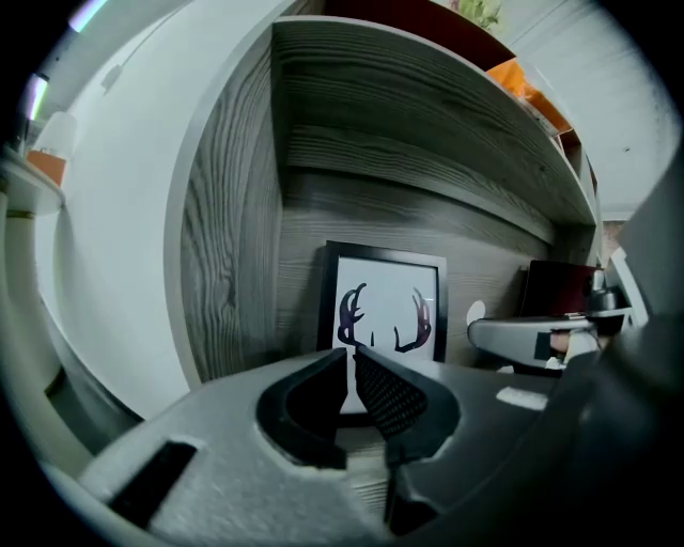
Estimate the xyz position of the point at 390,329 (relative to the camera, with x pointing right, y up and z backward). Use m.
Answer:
(0.048, -0.062, -0.166)

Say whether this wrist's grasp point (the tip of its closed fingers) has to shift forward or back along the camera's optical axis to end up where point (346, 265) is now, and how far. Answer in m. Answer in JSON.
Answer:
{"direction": "forward", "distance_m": 0.057}

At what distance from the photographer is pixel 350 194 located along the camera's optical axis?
175mm

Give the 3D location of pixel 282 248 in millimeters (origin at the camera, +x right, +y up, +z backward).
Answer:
(-72, 28, -174)

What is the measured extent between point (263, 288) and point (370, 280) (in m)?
0.106

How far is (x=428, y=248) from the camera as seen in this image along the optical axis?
19.6cm

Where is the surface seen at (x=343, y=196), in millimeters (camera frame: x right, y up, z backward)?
(-3, 88, -174)

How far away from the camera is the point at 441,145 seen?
0.472 feet

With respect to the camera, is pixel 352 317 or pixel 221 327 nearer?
pixel 221 327

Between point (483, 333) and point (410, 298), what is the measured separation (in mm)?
83

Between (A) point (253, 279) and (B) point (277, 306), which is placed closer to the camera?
(A) point (253, 279)

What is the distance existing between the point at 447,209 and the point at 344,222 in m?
0.143

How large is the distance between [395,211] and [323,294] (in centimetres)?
13.0

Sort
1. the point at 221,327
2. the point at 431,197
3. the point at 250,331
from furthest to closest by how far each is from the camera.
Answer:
the point at 431,197 > the point at 250,331 > the point at 221,327

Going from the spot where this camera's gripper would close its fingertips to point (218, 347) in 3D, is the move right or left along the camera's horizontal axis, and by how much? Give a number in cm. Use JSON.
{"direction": "left", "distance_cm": 7.7}

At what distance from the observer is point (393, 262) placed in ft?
0.578

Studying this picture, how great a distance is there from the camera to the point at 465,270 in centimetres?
20.9

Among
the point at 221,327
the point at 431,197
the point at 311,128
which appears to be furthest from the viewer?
the point at 431,197

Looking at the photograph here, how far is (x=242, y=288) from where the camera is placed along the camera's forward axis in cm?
9.7

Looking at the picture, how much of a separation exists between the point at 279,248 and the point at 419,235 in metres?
0.171

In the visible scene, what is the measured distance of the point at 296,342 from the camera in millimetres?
191

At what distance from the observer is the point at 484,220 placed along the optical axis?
0.201 metres

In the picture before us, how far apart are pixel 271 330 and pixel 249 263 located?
0.095 meters

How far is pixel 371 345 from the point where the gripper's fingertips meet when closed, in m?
0.058

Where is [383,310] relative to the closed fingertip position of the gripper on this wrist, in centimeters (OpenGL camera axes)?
(3.2, 1.3, -5.8)

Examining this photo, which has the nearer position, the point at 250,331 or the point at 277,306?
the point at 250,331

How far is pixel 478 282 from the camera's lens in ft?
0.706
